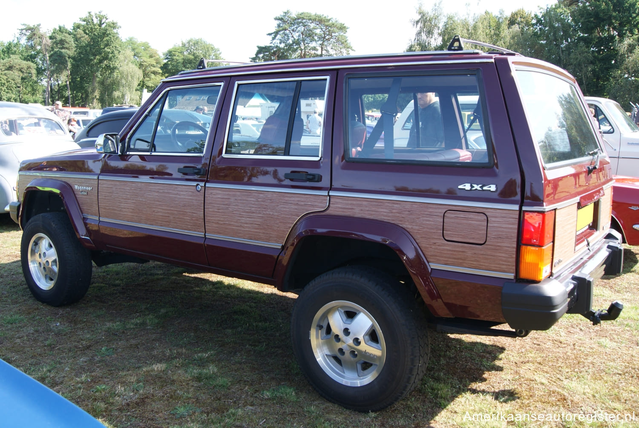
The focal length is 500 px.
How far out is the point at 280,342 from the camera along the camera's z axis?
13.2 ft

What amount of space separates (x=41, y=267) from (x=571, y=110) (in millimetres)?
4689

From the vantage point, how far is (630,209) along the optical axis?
5.48 m

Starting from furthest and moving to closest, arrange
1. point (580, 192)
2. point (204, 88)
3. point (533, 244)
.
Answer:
point (204, 88) → point (580, 192) → point (533, 244)

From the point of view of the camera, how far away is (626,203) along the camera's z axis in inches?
217

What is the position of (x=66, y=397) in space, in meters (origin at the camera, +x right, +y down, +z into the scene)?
(-1.58, 1.14, 3.16)

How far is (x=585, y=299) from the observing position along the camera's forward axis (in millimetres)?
2752

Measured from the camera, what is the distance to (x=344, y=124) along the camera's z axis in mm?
3117

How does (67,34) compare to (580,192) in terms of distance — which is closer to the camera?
(580,192)

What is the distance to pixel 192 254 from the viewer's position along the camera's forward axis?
3.81 metres

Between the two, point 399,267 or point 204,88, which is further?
point 204,88

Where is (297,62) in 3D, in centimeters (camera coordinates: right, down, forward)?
(-15, -102, 342)

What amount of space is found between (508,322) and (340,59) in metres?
1.83

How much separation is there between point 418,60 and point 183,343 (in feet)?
8.96

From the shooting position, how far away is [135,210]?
13.4 ft

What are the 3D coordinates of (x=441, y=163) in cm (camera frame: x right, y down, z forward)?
(66, -27, 275)

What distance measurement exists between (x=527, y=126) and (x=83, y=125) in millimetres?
24893

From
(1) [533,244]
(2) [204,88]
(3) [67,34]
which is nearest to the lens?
(1) [533,244]

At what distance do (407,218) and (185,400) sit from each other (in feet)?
5.85

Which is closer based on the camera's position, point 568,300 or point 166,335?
point 568,300

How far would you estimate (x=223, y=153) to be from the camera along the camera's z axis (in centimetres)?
361

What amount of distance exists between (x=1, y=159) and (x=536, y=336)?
26.1 ft

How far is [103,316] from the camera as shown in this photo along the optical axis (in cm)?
456
